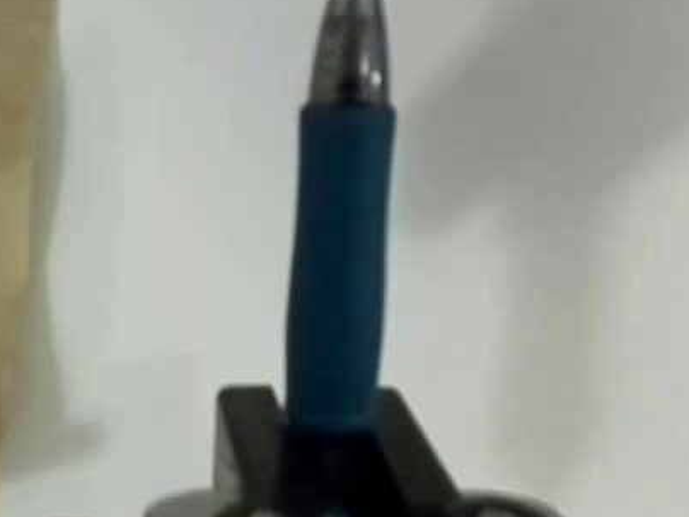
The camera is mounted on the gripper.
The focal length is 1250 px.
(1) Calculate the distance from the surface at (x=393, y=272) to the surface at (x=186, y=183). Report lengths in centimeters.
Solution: 3.6 cm.
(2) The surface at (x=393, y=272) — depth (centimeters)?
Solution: 20.5 cm.
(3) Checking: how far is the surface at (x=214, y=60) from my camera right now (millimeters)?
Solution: 189 mm.
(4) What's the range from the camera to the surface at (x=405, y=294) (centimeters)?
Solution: 20.6 cm.
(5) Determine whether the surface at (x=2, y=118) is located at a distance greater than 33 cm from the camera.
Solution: Nope.
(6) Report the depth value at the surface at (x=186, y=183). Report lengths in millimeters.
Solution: 195 mm.
